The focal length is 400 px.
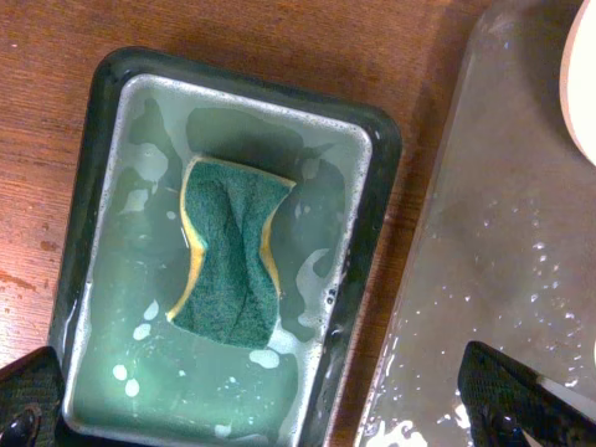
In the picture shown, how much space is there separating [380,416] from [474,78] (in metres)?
0.263

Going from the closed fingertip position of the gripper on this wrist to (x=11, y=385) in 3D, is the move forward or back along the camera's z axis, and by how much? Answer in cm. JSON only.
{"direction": "back", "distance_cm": 2.1}

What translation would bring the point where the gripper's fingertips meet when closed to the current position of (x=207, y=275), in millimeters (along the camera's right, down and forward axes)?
(-49, -1, 161)

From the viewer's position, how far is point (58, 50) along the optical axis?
0.256m

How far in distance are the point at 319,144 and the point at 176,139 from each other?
9.8 centimetres

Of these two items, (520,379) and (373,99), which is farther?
(373,99)

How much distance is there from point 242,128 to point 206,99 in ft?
0.100

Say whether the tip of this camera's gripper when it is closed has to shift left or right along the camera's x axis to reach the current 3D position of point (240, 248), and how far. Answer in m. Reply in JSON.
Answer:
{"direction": "left", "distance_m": 0.029}

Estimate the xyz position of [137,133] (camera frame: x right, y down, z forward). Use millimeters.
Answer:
(-108, -60, 262)

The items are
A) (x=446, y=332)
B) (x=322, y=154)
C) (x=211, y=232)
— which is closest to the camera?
(x=211, y=232)

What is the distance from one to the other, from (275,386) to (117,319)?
0.125 m

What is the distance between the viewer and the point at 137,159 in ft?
0.868

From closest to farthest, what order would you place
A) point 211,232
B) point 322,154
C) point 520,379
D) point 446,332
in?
point 520,379 < point 211,232 < point 322,154 < point 446,332

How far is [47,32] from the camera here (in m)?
0.254

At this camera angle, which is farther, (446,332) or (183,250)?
(446,332)

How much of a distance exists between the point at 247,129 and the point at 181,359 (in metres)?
0.170

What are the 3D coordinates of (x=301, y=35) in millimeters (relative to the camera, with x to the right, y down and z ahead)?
(2, -131, 280)

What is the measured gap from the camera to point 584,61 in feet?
0.953

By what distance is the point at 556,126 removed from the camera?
0.315m

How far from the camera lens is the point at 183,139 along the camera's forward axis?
0.268m

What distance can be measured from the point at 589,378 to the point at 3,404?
0.406m

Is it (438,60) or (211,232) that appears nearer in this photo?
(211,232)

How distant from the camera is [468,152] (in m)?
0.306

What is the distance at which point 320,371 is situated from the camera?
30.1 centimetres

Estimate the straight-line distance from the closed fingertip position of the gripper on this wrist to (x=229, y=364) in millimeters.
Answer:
213

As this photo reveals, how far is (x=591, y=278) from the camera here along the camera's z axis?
33.2 cm

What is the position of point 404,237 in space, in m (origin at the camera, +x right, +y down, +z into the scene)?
(0.078, 0.011, 0.306)
